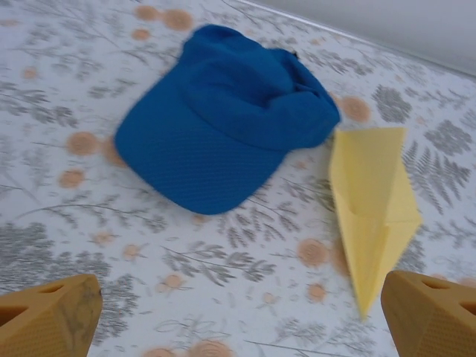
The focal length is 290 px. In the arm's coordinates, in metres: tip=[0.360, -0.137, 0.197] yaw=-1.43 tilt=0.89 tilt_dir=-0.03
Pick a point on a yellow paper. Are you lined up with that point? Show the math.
Yellow paper: at (379, 217)
Where the gripper would land, going straight down: (198, 304)
Gap right in the image ≈ 0.174 m
Gap up in the image ≈ 0.077 m
Image right, in the arm's axes = (cos(yaw), sin(yaw)) = (cos(-1.43), sin(-1.43)) = (0.140, -0.990)
Image up, in the arm's axes = (-sin(yaw), cos(yaw)) = (0.990, 0.140)
Move = gap right × image right + gap up × image up = 0.174 × (0.140, -0.990) + 0.077 × (0.990, 0.140) = (0.101, -0.161) m
New position = tip + move = (0.360, -0.137) + (0.101, -0.161) = (0.461, -0.298) m
Length of the move = √(0.101² + (-0.161)²) = 0.190 m
Lined up (within 0.02 m)? 0.190 ≥ 0.02, so no
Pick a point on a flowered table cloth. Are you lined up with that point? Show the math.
Flowered table cloth: at (250, 282)
Where the gripper would land, going straight down: (198, 304)
Gap right in the image ≈ 0.048 m
Gap up in the image ≈ 0.019 m
Image right, in the arm's axes = (cos(yaw), sin(yaw)) = (cos(-1.43), sin(-1.43)) = (0.140, -0.990)
Image up, in the arm's axes = (-sin(yaw), cos(yaw)) = (0.990, 0.140)
Move = gap right × image right + gap up × image up = 0.048 × (0.140, -0.990) + 0.019 × (0.990, 0.140) = (0.026, -0.045) m
New position = tip + move = (0.360, -0.137) + (0.026, -0.045) = (0.386, -0.182) m
Length of the move = √(0.026² + (-0.045)²) = 0.052 m
Lined up (within 0.02 m)? 0.052 ≥ 0.02, so no
